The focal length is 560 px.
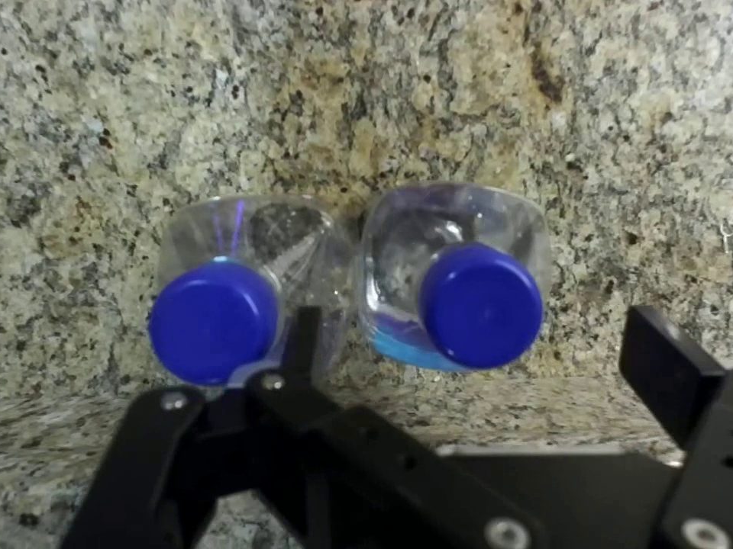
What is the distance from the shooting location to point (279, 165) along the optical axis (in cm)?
30.8

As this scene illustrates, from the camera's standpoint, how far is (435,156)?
306 millimetres

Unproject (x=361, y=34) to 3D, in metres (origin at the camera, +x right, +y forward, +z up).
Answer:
(-0.003, 0.297, 0.127)

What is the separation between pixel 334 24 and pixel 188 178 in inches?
4.50

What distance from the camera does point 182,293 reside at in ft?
0.448

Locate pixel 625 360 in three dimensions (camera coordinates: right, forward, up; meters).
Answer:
(0.075, 0.160, -0.025)

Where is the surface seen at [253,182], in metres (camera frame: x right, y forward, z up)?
(-0.062, 0.309, 0.051)

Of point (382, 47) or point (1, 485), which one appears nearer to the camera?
point (1, 485)

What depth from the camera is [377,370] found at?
0.326m

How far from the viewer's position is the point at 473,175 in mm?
307

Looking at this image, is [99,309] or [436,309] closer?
[436,309]

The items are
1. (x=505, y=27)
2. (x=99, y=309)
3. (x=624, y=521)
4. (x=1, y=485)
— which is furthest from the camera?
(x=99, y=309)

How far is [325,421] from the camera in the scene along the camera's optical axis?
0.097 meters

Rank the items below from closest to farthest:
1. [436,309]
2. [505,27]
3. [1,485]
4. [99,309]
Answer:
[436,309], [1,485], [505,27], [99,309]

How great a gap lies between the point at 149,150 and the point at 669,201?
28.7cm

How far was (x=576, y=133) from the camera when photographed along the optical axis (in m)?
0.303

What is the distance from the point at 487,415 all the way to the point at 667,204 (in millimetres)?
156

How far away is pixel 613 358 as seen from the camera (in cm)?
32.3

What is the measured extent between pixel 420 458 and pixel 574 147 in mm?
261

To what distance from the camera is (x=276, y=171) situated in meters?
0.308

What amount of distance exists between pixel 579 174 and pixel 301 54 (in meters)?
0.164

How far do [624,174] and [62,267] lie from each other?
318mm

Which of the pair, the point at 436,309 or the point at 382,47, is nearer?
the point at 436,309
